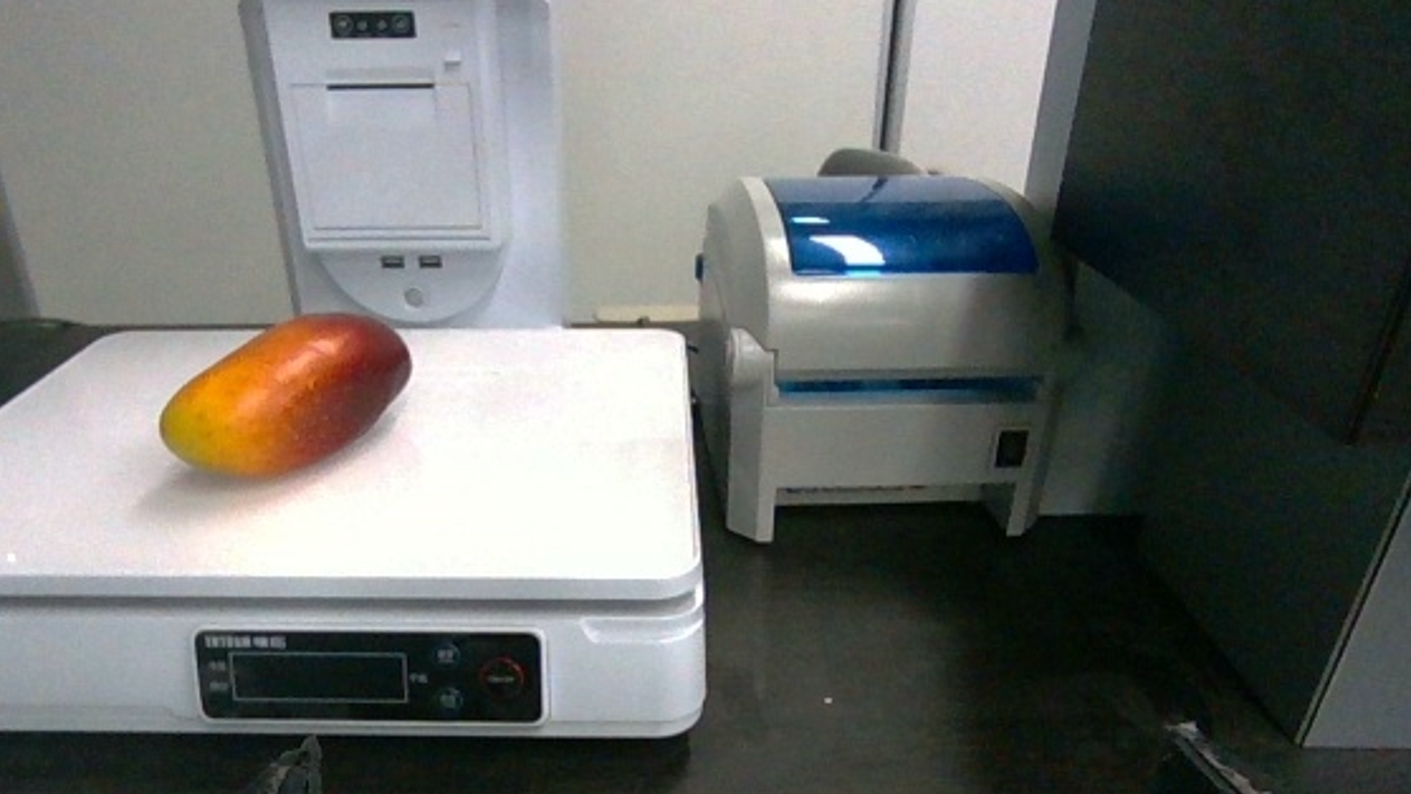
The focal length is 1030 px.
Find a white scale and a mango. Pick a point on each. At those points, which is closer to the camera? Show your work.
White scale: at (254, 600), depth: about 38.1 cm
Mango: at (304, 388), depth: about 42.6 cm
Depths: 38.1 < 42.6
Closer: white scale
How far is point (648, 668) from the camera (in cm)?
38.8
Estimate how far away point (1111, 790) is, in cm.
40.1
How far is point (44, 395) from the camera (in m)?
0.534
